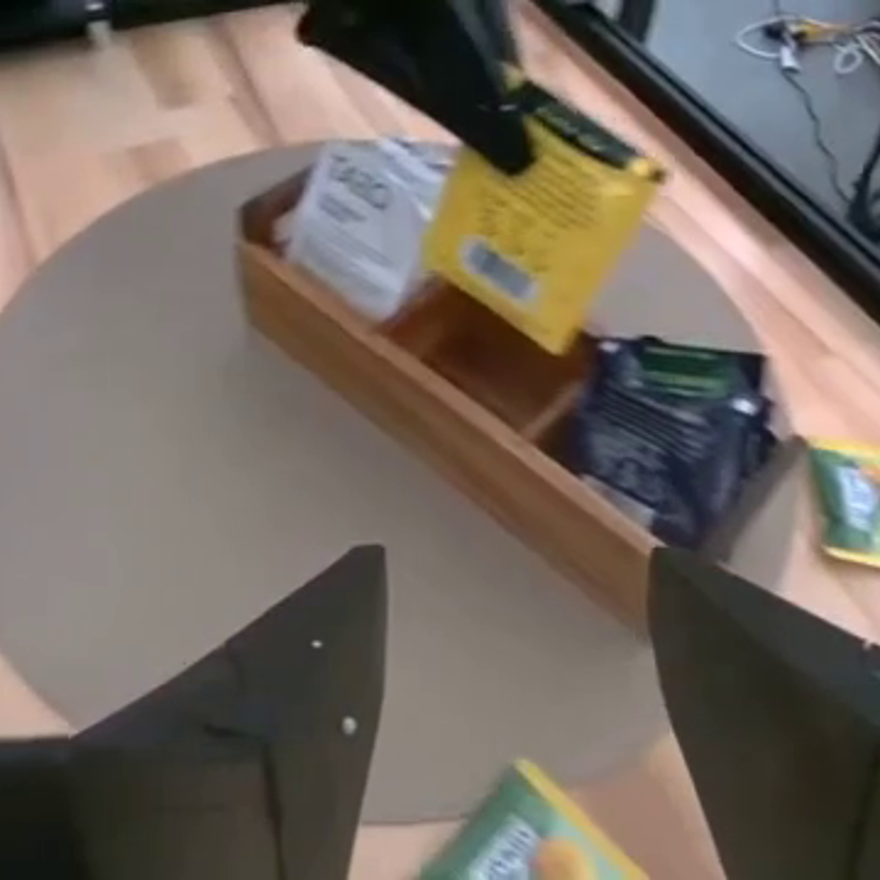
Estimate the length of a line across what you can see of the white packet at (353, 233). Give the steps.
Physical size ≈ 6.6 cm
Opposite edges: (339, 295), (376, 140)
Size in the image = sqrt((376 - 339)^2 + (295 - 140)^2) = 159 px
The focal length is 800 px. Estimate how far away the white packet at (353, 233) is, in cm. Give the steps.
Depth = focal length * physical size / size in the image = 800 * 6.6 / 159 = 33.2 cm
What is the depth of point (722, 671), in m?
0.08
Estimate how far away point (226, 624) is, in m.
0.30
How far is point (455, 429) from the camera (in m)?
0.31
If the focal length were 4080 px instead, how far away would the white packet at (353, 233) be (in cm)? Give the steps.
Depth = focal length * physical size / size in the image = 4080 * 6.6 / 159 = 169.4 cm
